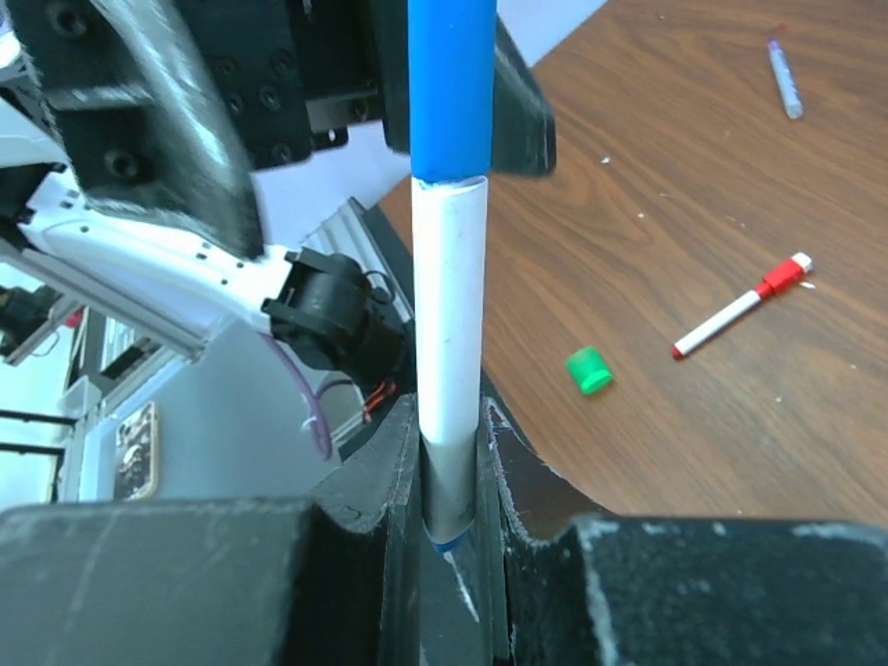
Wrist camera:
Quick check: is the green cap at pixel (x=587, y=366) less than 1.2 cm wide? Return JSON. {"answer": false}
If the green cap at pixel (x=587, y=366) stays put, which way does the blue-tipped white pen at pixel (x=791, y=97) go to reach it, right or left? Return JSON. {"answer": "left"}
Up or down in the image: which way must the blue-tipped white pen at pixel (x=791, y=97) move to reach the green cap at pixel (x=587, y=366)? Return JSON. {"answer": "down"}
